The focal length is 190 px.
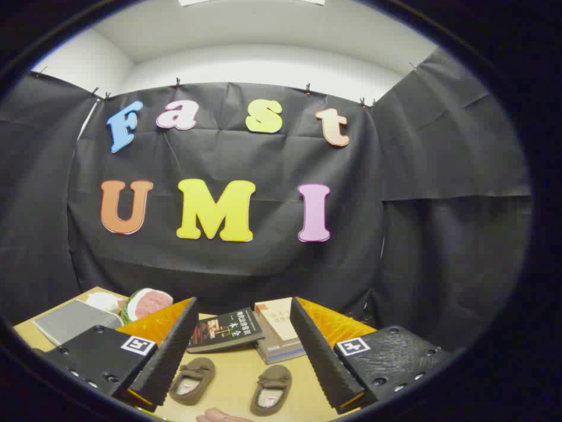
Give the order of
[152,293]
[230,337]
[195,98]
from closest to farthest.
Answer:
1. [230,337]
2. [152,293]
3. [195,98]

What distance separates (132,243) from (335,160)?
1131mm

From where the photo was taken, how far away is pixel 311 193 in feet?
2.95

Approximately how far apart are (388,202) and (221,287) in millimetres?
1003

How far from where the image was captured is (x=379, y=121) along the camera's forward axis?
36.46 inches

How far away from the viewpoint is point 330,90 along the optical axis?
959 millimetres

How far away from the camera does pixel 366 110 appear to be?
3.260 ft

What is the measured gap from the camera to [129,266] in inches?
27.25

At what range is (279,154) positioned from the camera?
0.88 meters

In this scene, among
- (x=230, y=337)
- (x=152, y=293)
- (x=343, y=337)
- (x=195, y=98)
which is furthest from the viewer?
(x=195, y=98)

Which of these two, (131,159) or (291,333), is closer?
(291,333)

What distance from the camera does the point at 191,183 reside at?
787 mm

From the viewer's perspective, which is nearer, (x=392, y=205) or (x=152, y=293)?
(x=152, y=293)

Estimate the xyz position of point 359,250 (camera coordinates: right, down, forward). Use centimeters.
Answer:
(42.7, 23.6, 94.7)

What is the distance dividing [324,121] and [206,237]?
3.005 ft

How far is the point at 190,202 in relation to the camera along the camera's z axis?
0.78m

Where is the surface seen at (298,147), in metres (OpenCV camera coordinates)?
(0.096, -0.358, 0.893)

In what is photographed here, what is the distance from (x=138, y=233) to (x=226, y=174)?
54.4cm

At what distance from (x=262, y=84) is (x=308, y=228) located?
0.96m

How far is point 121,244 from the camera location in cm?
69.0

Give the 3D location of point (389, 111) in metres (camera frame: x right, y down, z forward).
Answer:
(0.663, -0.652, 0.809)

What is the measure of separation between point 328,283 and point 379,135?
1.01 metres

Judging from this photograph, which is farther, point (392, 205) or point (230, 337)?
point (392, 205)
